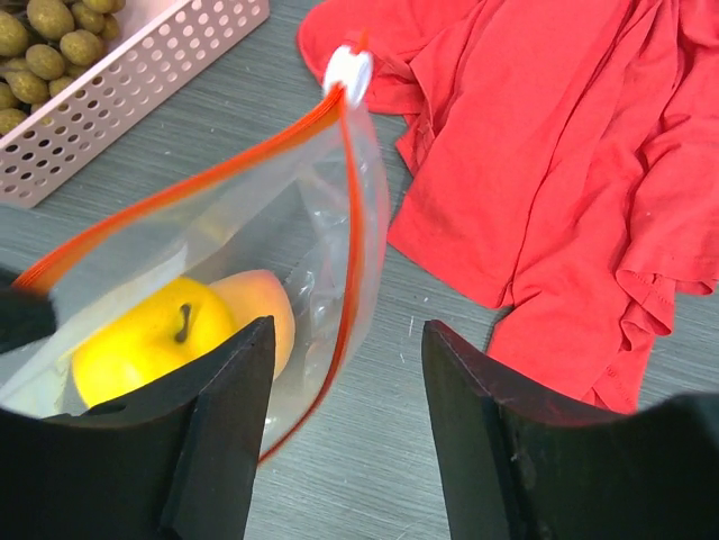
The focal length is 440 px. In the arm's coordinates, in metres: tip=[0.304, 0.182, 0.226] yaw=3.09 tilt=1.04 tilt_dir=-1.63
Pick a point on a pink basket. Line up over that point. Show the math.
Pink basket: at (178, 36)
Where the gripper would land: (348, 339)
Gap right in the image ≈ -0.125 m
Gap up in the image ≈ 0.218 m
Image right, in the arm's axes = (cos(yaw), sin(yaw)) = (cos(3.09), sin(3.09)) = (-0.999, 0.052)
Image up, in the arm's axes = (-sin(yaw), cos(yaw)) = (-0.052, -0.999)
Move = gap right · image right + gap up · image up = -0.125 · (-0.999, 0.052) + 0.218 · (-0.052, -0.999) = (0.114, -0.224) m
Goal = tip + move = (0.304, 0.182) + (0.114, -0.224) = (0.418, -0.042) m
Length of the move = √(0.114² + (-0.224)²) = 0.251 m
Already lined up (within 0.02 m)? 0.251 ≥ 0.02, so no
